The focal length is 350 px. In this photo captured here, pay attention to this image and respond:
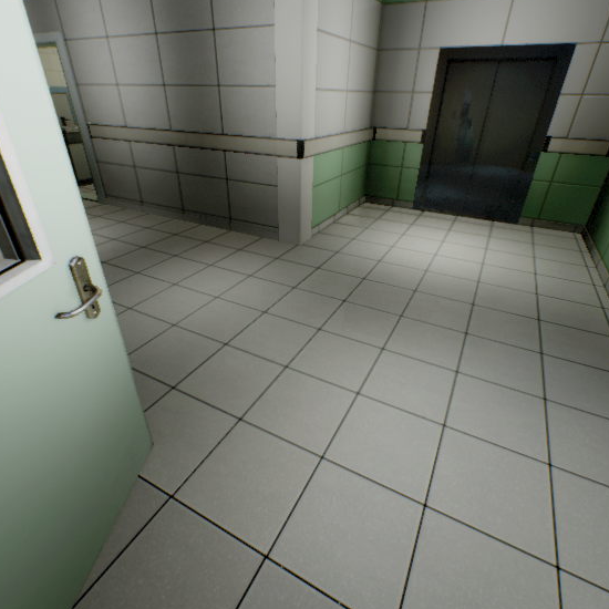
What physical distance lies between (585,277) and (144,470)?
4.23 m

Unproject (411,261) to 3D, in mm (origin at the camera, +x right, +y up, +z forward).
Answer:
(1165, 469, 3872)

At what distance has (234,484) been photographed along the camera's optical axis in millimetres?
1631

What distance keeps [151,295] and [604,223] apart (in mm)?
4892

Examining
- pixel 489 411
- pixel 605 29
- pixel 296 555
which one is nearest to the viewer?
pixel 296 555

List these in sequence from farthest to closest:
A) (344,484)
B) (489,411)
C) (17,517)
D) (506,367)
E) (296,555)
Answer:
(506,367) > (489,411) > (344,484) > (296,555) > (17,517)

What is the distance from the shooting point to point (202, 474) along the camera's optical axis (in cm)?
167

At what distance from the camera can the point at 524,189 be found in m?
4.86

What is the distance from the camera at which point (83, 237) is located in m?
1.18

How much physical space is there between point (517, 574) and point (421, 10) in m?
5.82

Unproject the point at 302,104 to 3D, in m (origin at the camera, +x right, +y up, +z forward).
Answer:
(-0.02, 1.98, 3.50)

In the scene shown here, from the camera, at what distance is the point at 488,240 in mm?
4491

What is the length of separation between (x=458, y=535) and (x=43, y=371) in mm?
1640

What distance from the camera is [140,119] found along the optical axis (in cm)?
455

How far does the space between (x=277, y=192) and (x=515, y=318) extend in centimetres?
275

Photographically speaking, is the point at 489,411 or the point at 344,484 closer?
the point at 344,484

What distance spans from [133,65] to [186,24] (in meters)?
0.98

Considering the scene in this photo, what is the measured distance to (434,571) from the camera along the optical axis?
4.42 ft

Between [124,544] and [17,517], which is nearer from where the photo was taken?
[17,517]

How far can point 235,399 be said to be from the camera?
2086 millimetres

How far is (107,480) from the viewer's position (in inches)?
54.5

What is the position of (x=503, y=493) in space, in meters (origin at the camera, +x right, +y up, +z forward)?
(0.90, -0.86, 1.62)

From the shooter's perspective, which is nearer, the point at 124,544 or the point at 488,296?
the point at 124,544
